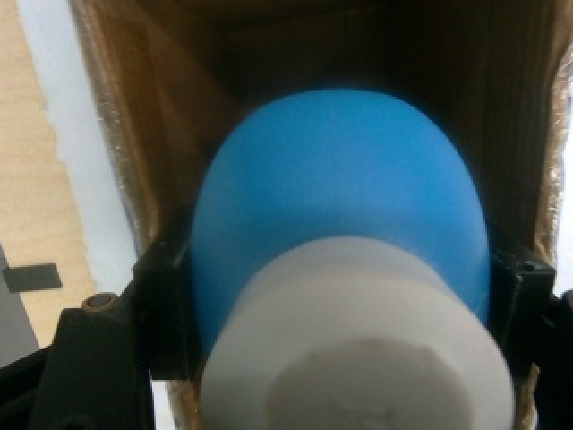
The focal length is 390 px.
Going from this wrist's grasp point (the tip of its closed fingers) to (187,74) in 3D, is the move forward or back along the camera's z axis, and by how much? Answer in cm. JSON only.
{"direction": "forward", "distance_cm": 2.2}

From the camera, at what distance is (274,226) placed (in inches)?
2.78

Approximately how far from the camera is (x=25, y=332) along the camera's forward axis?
3.487 feet

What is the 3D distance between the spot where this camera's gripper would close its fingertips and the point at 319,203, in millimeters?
45

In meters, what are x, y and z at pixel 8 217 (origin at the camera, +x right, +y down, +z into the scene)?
(-0.212, 0.002, 0.293)

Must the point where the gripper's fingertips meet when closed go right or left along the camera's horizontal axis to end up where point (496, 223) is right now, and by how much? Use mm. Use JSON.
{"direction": "right", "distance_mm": 38}

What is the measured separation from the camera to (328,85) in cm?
23.6

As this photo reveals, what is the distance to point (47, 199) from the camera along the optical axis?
0.29 m

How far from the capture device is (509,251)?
78 millimetres

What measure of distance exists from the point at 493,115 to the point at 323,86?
145mm

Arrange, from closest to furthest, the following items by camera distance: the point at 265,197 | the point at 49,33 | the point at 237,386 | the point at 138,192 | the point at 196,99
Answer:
the point at 237,386 < the point at 265,197 < the point at 138,192 < the point at 196,99 < the point at 49,33

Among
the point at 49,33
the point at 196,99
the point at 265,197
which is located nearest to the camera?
the point at 265,197

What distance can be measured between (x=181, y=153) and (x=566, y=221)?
0.25 m

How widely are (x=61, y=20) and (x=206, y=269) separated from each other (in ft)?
0.79

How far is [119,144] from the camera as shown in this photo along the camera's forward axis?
0.09 m

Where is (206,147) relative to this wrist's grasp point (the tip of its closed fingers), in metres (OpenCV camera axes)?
(-0.040, -0.033, 0.033)

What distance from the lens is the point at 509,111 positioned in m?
0.10

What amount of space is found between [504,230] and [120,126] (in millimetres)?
88

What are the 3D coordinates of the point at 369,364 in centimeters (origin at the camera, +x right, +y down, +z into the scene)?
(1.1, 1.9, 5.0)

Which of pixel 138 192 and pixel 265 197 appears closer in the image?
pixel 265 197

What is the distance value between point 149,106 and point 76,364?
6.6cm

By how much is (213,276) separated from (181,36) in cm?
9.7

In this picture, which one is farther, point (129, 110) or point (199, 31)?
point (199, 31)

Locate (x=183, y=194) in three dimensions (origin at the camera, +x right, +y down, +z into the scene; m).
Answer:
(-0.026, -0.005, 0.099)

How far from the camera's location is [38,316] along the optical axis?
1.039 ft

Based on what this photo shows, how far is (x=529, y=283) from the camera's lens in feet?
0.23

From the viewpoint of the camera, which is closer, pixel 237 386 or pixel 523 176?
pixel 237 386
